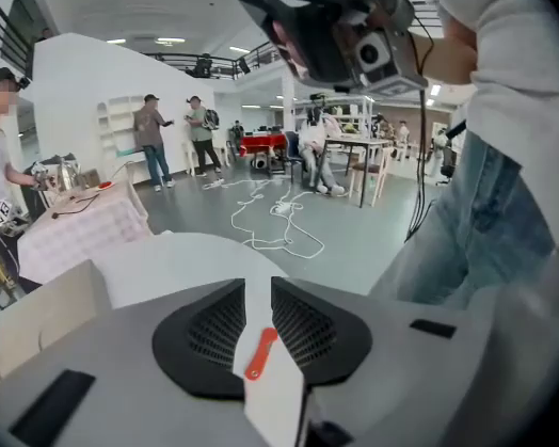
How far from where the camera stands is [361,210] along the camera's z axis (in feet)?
5.510

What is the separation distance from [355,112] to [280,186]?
116.12 inches

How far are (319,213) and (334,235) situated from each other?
1.168 feet

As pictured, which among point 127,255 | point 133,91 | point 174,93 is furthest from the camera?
point 174,93

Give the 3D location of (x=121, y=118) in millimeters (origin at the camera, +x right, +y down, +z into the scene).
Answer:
(-2755, -1797, 1661)

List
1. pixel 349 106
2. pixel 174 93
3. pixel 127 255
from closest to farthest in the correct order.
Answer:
1. pixel 127 255
2. pixel 174 93
3. pixel 349 106

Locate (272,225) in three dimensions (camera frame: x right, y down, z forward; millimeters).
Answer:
(-62, 20, 1459)

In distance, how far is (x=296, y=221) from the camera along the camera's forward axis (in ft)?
4.994

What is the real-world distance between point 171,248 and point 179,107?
3768 mm

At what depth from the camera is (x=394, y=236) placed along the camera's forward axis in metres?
1.312

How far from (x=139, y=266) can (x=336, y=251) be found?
117.6 centimetres

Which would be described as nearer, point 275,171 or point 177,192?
point 177,192

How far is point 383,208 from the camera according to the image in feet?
5.619

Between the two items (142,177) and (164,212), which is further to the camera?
(142,177)

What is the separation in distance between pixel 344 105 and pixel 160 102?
420.6 centimetres

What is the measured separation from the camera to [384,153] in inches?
56.80

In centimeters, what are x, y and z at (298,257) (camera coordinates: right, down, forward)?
(13.2, 24.0, 113.7)

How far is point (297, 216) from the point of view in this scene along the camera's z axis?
1603 mm

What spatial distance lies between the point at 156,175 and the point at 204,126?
1.251 m

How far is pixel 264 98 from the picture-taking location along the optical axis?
5.132m

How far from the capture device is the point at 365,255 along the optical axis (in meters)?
1.147

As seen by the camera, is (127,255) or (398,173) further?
(398,173)

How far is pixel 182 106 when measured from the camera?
2502mm
